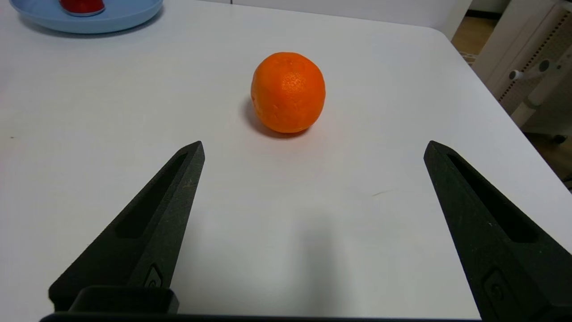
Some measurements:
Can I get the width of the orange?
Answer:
7.0 cm
